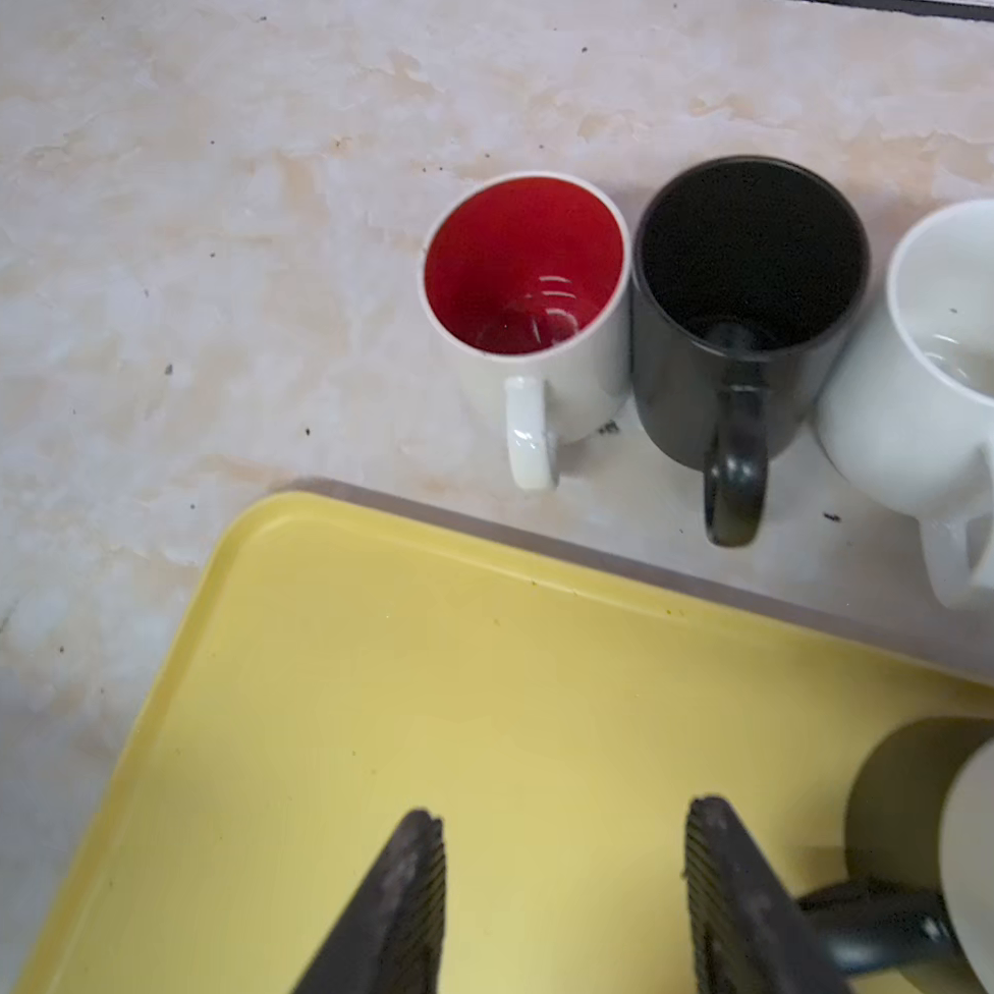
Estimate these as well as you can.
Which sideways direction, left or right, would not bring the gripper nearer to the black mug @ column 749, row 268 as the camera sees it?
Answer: Left.
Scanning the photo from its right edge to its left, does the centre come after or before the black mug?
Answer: After.
